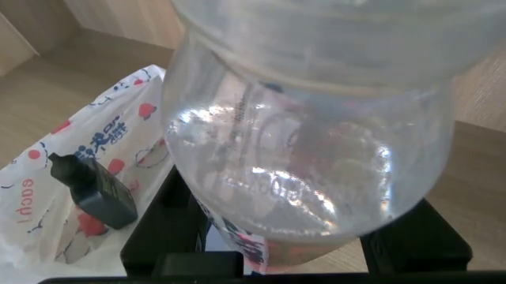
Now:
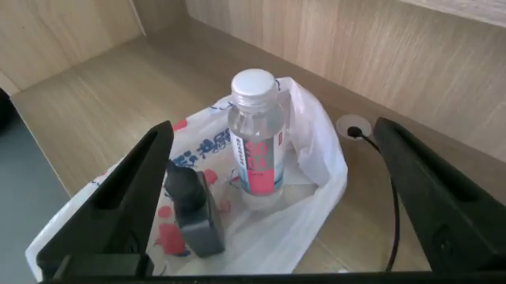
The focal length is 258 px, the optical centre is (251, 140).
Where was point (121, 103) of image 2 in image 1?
[28, 125]
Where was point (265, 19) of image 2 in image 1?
[145, 17]
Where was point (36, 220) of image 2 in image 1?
out of view
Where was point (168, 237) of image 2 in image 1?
[88, 223]
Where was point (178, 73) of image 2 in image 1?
[81, 84]
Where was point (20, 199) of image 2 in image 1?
out of view
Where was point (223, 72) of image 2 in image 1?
[124, 74]
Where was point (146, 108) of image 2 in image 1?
[54, 123]
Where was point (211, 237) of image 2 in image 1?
[112, 206]
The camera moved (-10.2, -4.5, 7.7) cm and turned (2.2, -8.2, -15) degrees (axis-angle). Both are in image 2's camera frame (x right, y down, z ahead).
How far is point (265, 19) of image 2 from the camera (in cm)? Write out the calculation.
In image 1: (145, 17)
Lens distortion: small
Corrected for the turn = (145, 17) rotated by (-2.2, 8.2, 15) degrees = (219, 16)
Shift in x = 219 - 265 = -46 px
Pixels from centre = 219 - 251 = -32 px
Depth = (focal length · move right - pixels from centre · move ahead) / shift = (258 · (-10.2) - (-32) · 7.7) / (-46) = (-2631.6 - (-246.4)) / (-46) = -2385.2 / (-46) = 51.9 cm
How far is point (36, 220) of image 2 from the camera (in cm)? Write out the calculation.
In image 1: out of view, so can't triangulate
Depth by eye ≈ 105.1 cm
